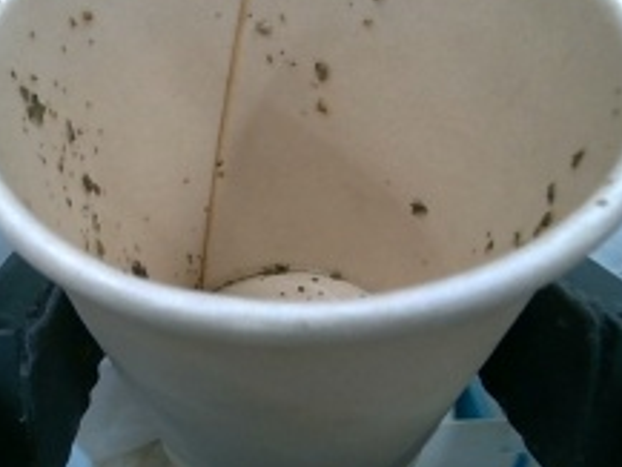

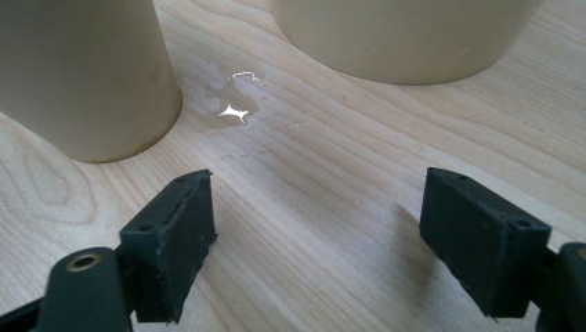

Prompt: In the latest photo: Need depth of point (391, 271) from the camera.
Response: 97 mm.

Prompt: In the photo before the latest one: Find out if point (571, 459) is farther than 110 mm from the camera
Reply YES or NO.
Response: NO.

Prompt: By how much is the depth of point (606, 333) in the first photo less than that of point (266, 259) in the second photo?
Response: 25 mm.

